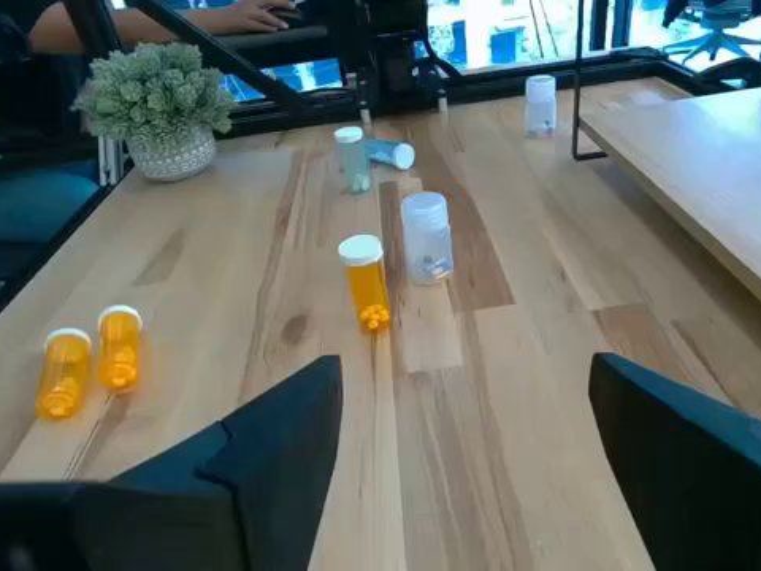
<question>I need to line up with the orange bottle seen at (68, 341). How far sideways? Answer in millimeters. Digits only. Positive means right.</question>
<answer>-246</answer>
<question>The gripper must shift which way to line up with the white cap seen at (360, 251), left or right?</question>
<answer>left</answer>
<question>What distance along the pointing axis separates the jaws from the orange bottle seen at (68, 341)? Answer in millimeters. Digits only.</question>
<answer>205</answer>
<question>find the forward offset of the white cap seen at (360, 251) from the fingertips along the gripper's pointing direction
Answer in millimeters. Digits only.</question>
<answer>206</answer>
